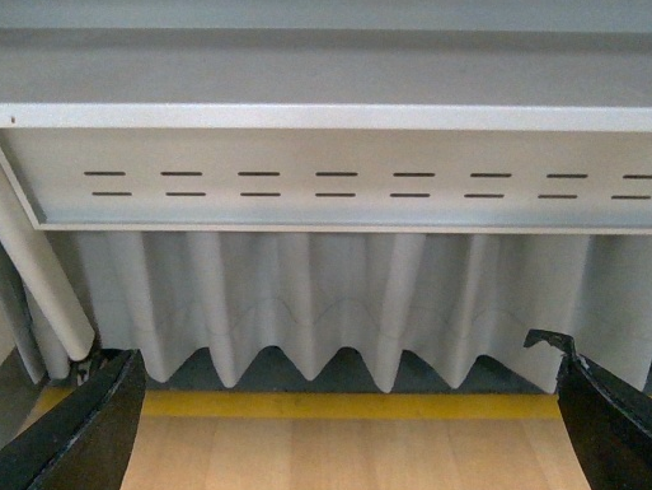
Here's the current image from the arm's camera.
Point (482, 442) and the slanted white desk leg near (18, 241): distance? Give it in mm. Close to 694 millimetres.
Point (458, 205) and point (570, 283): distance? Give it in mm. Close to 252 millimetres.
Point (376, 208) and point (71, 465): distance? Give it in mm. Close to 564 millimetres.
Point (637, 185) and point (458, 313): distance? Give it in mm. Close to 296 millimetres.
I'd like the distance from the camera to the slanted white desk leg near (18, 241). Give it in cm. About 58 centimetres from the camera.
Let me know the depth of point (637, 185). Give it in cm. Roughly 62 centimetres.
